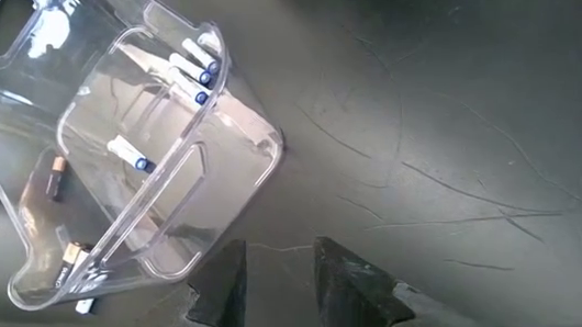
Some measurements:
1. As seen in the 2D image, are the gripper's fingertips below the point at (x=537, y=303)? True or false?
false
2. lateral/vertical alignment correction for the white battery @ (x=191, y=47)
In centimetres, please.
5.6 cm left, 6.7 cm up
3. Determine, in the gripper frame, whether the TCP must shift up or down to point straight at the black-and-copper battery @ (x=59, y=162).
down
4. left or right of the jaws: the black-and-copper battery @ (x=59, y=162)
left
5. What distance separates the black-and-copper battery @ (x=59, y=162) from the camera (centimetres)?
around 34.3 cm
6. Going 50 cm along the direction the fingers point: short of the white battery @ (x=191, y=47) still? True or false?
false
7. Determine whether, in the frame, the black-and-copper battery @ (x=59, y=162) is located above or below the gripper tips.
above
